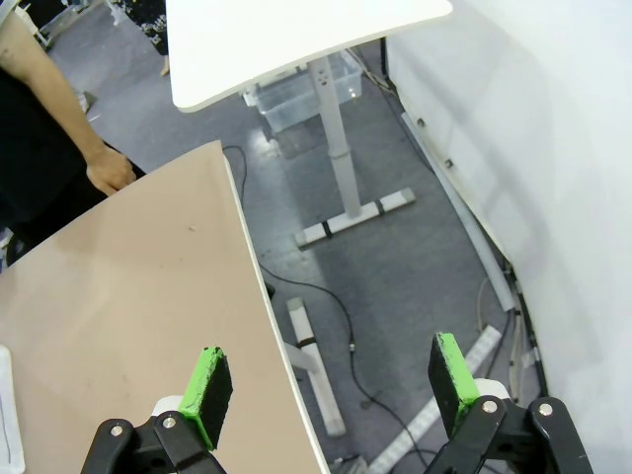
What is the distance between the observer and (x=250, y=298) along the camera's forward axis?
15.70 inches

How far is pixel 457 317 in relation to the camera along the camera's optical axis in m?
1.26

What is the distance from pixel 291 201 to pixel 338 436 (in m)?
0.99

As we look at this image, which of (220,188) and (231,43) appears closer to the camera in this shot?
(220,188)

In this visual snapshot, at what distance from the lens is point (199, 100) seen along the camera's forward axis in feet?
1.89

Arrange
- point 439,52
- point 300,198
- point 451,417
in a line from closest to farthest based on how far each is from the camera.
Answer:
point 451,417 < point 439,52 < point 300,198

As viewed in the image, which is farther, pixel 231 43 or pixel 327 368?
pixel 327 368

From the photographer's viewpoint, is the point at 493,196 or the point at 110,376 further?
the point at 493,196

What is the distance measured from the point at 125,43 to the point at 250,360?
3.35 metres

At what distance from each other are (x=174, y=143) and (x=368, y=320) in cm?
140.8

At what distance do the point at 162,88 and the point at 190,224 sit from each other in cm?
212.1

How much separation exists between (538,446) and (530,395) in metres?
1.36

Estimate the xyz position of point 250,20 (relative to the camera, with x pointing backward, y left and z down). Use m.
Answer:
(-0.663, 0.153, -0.485)

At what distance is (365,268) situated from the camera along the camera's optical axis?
140.5 cm

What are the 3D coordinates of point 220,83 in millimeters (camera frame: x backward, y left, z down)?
(-583, 180, -288)

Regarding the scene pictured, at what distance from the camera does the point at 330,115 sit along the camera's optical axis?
90.5 centimetres

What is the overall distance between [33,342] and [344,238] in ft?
3.93

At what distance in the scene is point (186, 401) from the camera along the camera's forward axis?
0.305 ft

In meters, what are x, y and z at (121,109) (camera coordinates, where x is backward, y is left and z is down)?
(-2.087, 1.369, -0.928)

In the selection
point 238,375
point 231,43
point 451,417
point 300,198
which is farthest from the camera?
point 300,198

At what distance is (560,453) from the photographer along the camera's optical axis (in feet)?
0.20

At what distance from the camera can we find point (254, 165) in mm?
1696

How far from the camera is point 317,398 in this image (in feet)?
3.98
